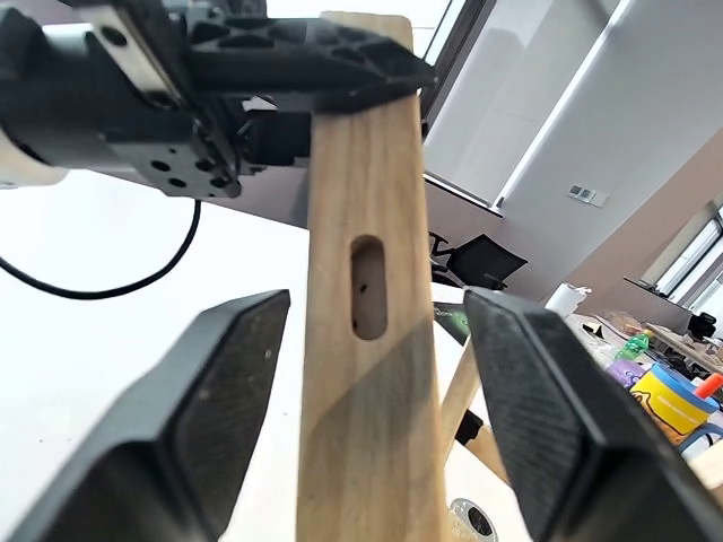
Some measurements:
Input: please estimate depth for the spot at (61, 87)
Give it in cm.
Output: Estimated at 11.3 centimeters.
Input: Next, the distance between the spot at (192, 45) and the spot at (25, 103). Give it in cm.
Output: Approximately 6.4 centimeters.
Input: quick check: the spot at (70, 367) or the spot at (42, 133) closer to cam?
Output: Pretty sure it's the spot at (42, 133).
